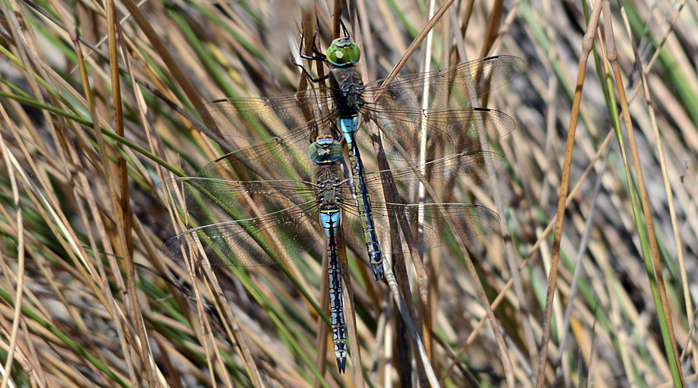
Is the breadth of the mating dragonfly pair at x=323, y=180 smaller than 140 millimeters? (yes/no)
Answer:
yes
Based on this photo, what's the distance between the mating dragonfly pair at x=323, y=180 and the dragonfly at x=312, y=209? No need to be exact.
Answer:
approx. 10 millimeters
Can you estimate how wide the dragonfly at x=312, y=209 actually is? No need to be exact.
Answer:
approx. 97 millimeters
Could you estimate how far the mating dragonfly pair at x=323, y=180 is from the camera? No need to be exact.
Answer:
approx. 151 millimeters
